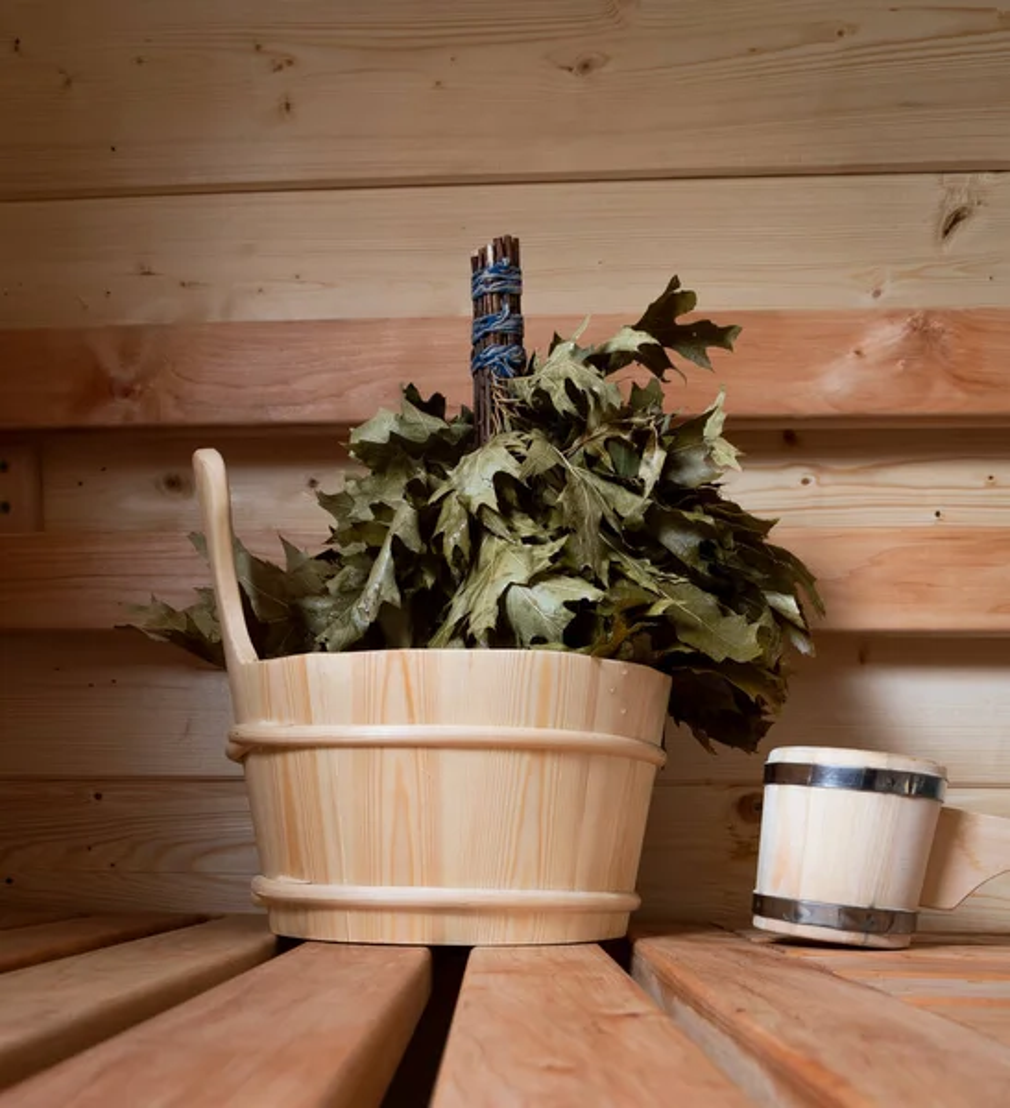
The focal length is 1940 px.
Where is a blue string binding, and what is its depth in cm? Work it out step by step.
Position in the image: (497, 320)
Edges: (497, 261), (497, 375)
Span in the image = 375 − 261 = 114 px
Actual span ≈ 9.5 cm
Depth = focal length × actual span / span in the image = 1940 × 9.5 / 114 = 161.7 cm
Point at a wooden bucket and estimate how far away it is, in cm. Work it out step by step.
Position in the image: (438, 780)
Edges: (235, 706), (637, 857)
Span in the image = √((637 − 235)² + (857 − 706)²) = 429 px
Actual span ≈ 31.2 cm
Depth = focal length × actual span / span in the image = 1940 × 31.2 / 429 = 141.1 cm
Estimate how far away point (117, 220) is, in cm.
192.8
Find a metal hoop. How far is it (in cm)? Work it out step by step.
Position in the image: (857, 780)
Edges: (765, 770), (946, 787)
Span in the image = √((946 − 765)² + (787 − 770)²) = 182 px
Actual span ≈ 13.7 cm
Depth = focal length × actual span / span in the image = 1940 × 13.7 / 182 = 146.0 cm
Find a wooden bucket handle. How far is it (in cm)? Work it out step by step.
Position in the image: (222, 556)
Edges: (205, 451), (237, 671)
Span in the image = √((237 − 205)² + (671 − 451)²) = 222 px
Actual span ≈ 17.5 cm
Depth = focal length × actual span / span in the image = 1940 × 17.5 / 222 = 152.9 cm
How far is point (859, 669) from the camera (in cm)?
185.4
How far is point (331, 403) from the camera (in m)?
1.838
